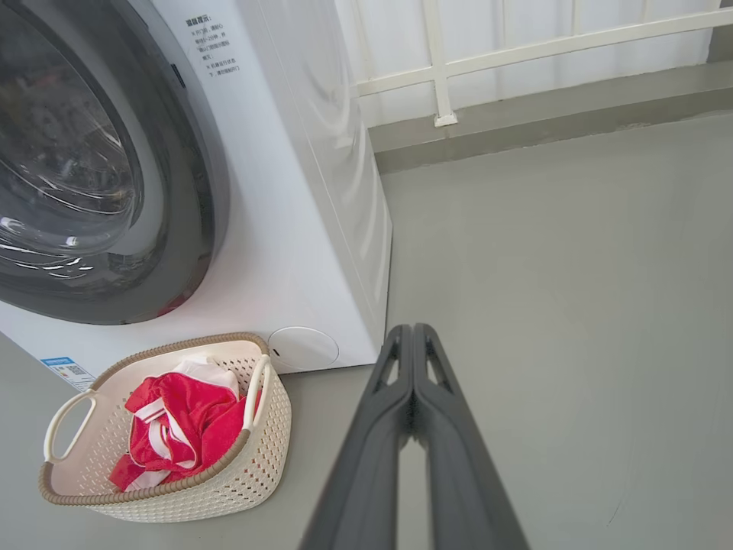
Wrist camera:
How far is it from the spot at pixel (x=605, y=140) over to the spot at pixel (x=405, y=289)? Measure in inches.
31.2 in
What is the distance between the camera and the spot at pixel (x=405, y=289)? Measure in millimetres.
778 mm
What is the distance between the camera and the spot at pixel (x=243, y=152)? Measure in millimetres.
409 mm
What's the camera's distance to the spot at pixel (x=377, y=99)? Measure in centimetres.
124.5 cm
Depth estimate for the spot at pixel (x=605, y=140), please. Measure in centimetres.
102.5 cm
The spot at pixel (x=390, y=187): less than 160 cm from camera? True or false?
true
